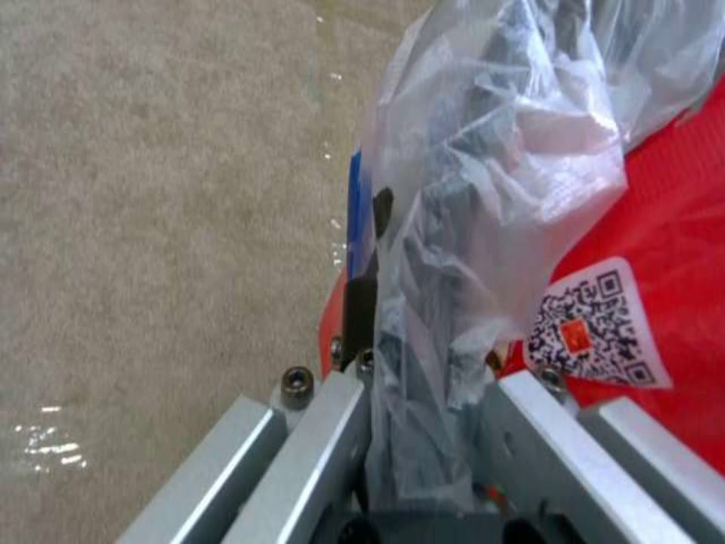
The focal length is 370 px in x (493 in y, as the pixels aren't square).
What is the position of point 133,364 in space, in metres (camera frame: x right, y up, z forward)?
(-0.233, -0.070, 0.371)

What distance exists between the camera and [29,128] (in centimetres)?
42.7

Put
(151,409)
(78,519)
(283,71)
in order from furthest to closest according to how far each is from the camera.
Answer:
(283,71) > (151,409) > (78,519)

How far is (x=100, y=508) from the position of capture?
31.9 cm

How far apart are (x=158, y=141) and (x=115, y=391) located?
250 millimetres

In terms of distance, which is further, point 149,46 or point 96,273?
point 149,46

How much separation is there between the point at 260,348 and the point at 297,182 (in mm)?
199

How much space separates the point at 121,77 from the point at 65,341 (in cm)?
29.1

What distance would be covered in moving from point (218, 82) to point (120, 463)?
0.411 meters

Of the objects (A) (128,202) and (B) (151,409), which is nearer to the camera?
(B) (151,409)

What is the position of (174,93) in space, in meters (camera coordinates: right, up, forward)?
(-0.268, 0.190, 0.520)

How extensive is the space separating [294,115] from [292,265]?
209mm

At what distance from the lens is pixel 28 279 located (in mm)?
367

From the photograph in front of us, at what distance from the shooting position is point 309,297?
470 mm

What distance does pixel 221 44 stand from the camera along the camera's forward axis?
59.2cm

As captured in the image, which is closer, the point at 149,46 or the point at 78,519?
the point at 78,519

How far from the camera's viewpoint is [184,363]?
389 mm

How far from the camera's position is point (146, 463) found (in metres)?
0.344

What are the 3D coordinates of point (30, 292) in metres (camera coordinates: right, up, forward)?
(-0.331, -0.016, 0.364)

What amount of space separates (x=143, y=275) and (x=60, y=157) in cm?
15.2

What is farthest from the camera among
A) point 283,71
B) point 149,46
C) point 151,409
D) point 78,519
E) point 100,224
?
point 283,71

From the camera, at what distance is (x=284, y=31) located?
65.8cm

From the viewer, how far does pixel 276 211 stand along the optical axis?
0.503 meters
